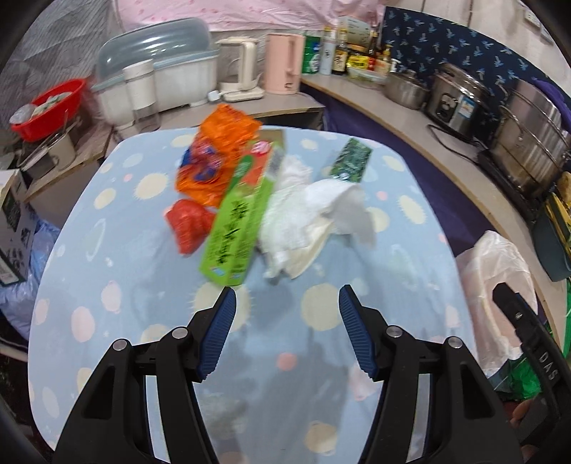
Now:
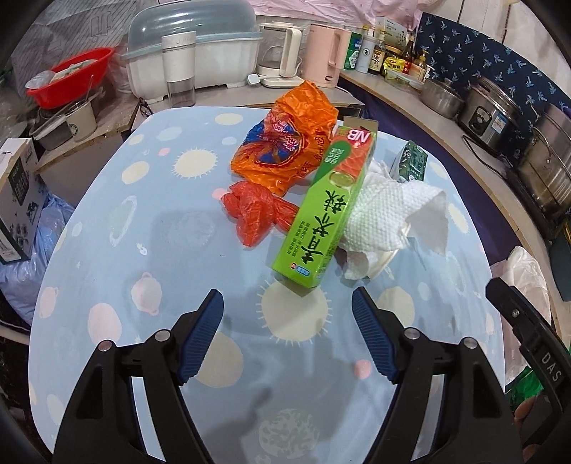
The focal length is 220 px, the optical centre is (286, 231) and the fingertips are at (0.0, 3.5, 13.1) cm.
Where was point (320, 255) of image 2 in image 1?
[231, 257]
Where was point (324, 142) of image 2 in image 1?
[242, 157]
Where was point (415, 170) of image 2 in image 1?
[350, 167]
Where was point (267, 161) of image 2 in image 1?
[201, 179]
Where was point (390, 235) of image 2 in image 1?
[295, 234]
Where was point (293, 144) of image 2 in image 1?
[217, 162]
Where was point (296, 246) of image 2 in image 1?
[211, 251]
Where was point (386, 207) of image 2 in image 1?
[292, 208]
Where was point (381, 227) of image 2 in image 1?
[287, 227]
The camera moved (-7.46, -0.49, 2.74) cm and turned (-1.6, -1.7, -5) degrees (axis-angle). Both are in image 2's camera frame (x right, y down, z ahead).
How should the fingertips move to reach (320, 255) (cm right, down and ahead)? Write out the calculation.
Same point in image 1: (231, 257)
Lens distortion: small
With the camera's turn undone = (231, 257) rotated by (1.6, 1.7, 5) degrees = (236, 246)
Parallax in x = 236 - 320 = -84 px
Pixels from centre = 236 - 286 = -50 px
Depth = (focal length * move right - pixels from centre * move ahead) / parallax = (220 * (-7.46) - (-50) * 2.74) / (-84) = (-1641.2 - (-137)) / (-84) = -1504.2 / (-84) = 17.9 cm
Right of the camera = (x - centre x) * depth / focal length = (320 - 286) * 17.9 / 220 = 2.8 cm
Down from the camera = (y - centre y) * depth / focal length = (255 - 231) * 17.9 / 220 = 2.0 cm
From the fingertips = (right, down, depth) - fingertips = (2.8, 2.0, 17.9) - (0.0, 3.5, 13.1) = (2.8, -1.5, 4.8) cm
Between the fingers? no
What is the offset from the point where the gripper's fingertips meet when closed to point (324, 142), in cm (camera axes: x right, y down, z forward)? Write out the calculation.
Same point in image 1: (242, 157)
Lens distortion: too large to triangulate
Depth ~ 20.9 cm
Right of the camera ~ 3.9 cm
Down from the camera ~ -9.0 cm
From the fingertips = (right, down, depth) - fingertips = (3.9, -9.0, 20.9) - (0.0, 3.5, 13.1) = (3.9, -12.5, 7.8) cm
Between the fingers? no
